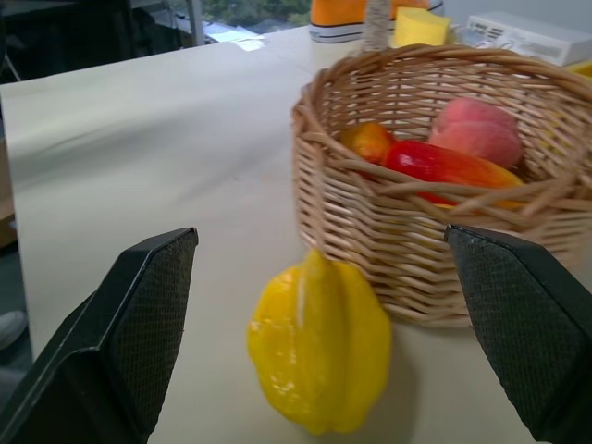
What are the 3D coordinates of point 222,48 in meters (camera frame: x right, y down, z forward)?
(-0.123, -0.310, 0.649)

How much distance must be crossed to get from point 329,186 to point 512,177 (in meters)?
0.13

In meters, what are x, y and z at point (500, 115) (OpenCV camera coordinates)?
(0.159, -0.081, 0.274)

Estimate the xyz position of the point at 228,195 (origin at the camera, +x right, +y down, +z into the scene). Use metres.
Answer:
(-0.054, -0.022, 0.316)

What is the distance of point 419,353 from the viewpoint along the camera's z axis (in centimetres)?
19.8

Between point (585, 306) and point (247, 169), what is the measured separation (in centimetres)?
30.6

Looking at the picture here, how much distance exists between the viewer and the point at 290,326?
0.565 ft

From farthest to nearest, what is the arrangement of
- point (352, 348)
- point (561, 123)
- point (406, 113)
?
point (406, 113) → point (561, 123) → point (352, 348)

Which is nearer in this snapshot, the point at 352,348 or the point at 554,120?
the point at 352,348

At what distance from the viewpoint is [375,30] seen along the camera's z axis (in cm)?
27.2

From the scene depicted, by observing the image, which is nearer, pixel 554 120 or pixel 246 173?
pixel 554 120

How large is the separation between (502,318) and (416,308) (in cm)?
13.7

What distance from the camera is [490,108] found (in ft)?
0.90

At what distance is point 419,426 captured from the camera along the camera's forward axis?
172 millimetres

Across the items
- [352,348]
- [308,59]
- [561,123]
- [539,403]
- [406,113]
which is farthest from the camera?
[308,59]

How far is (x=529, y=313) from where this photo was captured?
6.8 centimetres

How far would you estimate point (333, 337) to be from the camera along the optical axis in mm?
163

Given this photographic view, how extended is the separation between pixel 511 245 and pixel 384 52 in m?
0.25

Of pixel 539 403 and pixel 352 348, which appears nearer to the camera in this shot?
pixel 539 403

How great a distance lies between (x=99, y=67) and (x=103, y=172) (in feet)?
1.09

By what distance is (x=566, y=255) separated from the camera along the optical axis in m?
0.18

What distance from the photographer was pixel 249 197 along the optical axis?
31.4cm

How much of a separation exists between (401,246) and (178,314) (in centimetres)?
13.2
